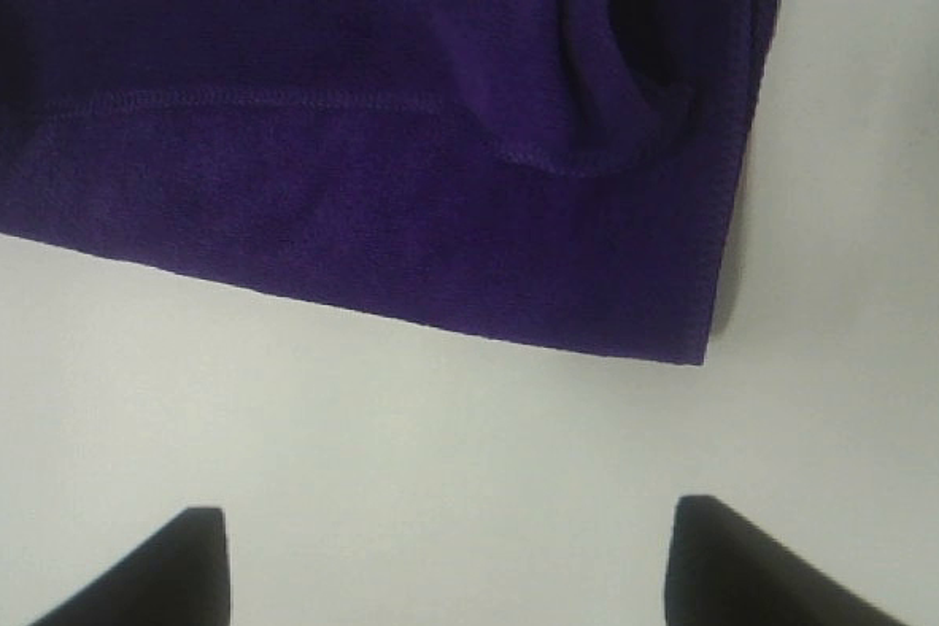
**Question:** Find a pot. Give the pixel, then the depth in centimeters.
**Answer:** The camera can't see the pot from here.

